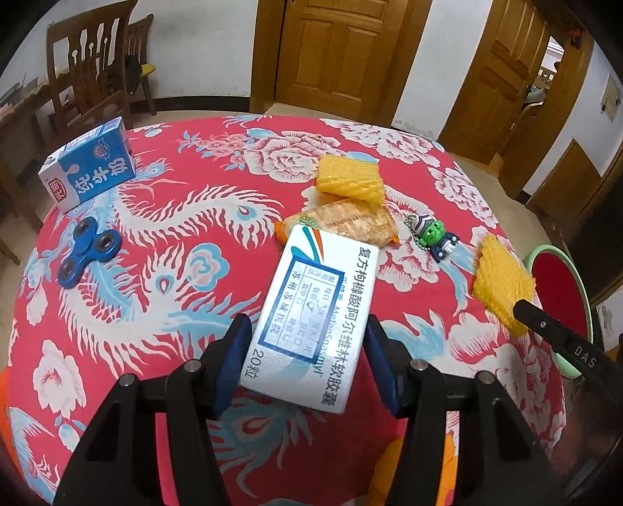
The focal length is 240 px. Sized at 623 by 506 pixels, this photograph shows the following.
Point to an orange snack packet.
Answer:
(351,224)

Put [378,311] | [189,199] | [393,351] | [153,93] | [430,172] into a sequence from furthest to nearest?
[153,93]
[430,172]
[189,199]
[378,311]
[393,351]

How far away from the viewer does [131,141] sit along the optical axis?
0.777ft

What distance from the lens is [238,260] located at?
159 mm

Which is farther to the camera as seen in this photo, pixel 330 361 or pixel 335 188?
pixel 335 188

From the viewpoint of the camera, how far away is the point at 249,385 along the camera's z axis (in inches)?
3.66

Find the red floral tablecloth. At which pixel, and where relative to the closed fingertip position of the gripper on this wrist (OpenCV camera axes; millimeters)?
(195, 311), offset (-70, -1, 4)

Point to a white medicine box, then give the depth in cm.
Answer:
(312,311), 11.0 cm

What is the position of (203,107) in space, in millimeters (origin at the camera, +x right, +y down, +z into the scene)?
(-803, -1146, 1442)

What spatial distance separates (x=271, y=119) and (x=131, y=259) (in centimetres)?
25.4

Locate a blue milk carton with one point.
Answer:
(89, 164)

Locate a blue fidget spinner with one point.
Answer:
[87,251]

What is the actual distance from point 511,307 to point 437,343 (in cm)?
8.6

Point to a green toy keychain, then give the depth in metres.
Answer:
[436,238], 0.181 metres

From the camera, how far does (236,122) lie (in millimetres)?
276

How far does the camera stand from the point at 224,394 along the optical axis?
0.072 meters

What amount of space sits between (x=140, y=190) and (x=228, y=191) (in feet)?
0.310

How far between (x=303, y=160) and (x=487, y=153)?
2.358 m

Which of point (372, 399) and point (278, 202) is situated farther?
point (278, 202)

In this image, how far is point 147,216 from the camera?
0.169 m

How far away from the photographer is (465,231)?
0.217m

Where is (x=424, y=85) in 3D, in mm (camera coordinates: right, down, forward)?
(719, -1073, 1084)

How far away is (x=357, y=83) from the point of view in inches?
53.42
